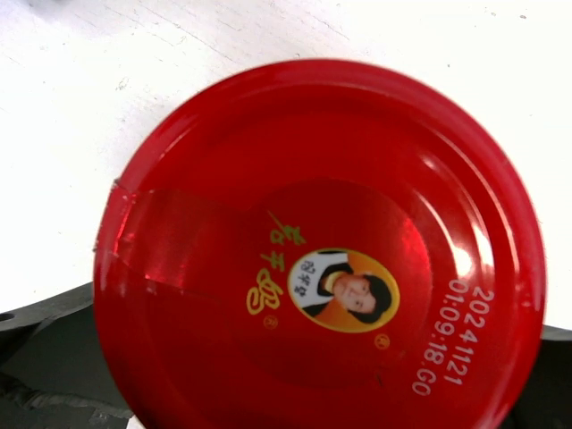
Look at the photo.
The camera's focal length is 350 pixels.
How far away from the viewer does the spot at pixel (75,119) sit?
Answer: 18.1 centimeters
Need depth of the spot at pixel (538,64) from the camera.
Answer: 18.0 centimeters
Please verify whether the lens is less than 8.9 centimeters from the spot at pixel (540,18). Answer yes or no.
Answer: no
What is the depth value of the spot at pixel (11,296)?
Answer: 18.4 centimeters
